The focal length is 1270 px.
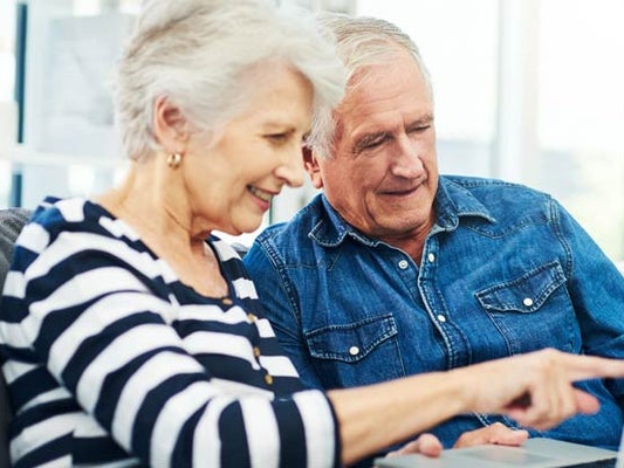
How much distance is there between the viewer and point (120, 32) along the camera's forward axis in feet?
9.01

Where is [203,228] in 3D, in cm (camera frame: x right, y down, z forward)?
(-13, -1, 150)

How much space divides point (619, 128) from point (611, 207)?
275mm

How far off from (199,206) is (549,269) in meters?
0.67

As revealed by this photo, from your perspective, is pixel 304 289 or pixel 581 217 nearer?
pixel 304 289

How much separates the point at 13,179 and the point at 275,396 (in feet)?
6.00

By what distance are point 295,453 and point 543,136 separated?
3020 mm

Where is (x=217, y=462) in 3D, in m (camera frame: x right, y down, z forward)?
(-0.09, 0.21, 1.17)

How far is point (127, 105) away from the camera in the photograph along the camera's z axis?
145 centimetres

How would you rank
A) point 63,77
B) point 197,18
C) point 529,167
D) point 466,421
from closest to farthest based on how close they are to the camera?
point 197,18
point 466,421
point 63,77
point 529,167

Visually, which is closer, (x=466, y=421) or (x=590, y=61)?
(x=466, y=421)

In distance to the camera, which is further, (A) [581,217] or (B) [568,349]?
(A) [581,217]

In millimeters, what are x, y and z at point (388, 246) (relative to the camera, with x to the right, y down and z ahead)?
(113, 18, 1887)

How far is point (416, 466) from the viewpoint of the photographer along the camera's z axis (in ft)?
4.32

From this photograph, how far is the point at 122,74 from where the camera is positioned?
4.79 ft

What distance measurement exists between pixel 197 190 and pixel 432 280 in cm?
54

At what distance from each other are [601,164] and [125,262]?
3184mm

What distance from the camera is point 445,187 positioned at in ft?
6.53

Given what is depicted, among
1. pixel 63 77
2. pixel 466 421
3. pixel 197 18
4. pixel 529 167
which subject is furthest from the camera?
pixel 529 167

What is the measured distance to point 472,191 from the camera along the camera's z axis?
2.04 meters

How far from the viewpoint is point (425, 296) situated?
1852 mm

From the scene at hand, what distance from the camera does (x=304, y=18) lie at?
1539 millimetres

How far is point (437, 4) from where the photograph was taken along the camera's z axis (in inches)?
151
